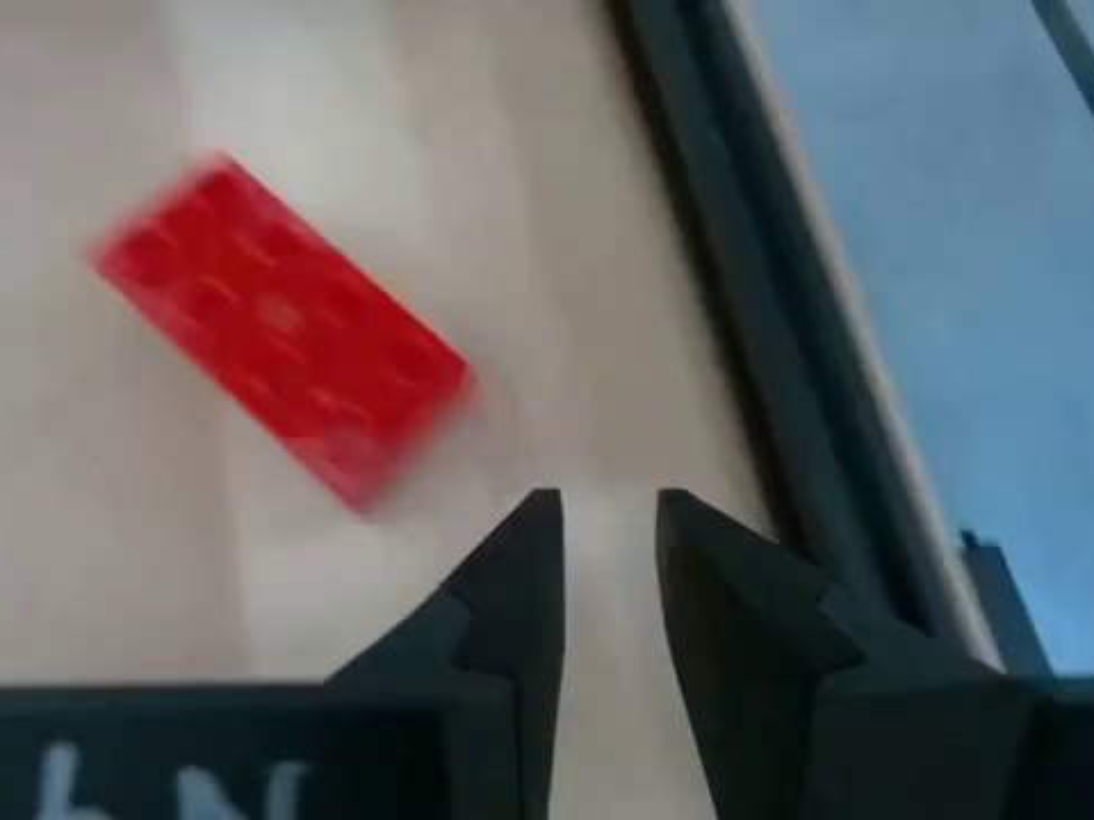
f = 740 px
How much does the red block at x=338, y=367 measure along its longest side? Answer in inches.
2.6 inches
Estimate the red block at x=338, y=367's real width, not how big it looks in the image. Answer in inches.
1.3 inches
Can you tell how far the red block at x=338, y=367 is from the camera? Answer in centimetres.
12.9 centimetres
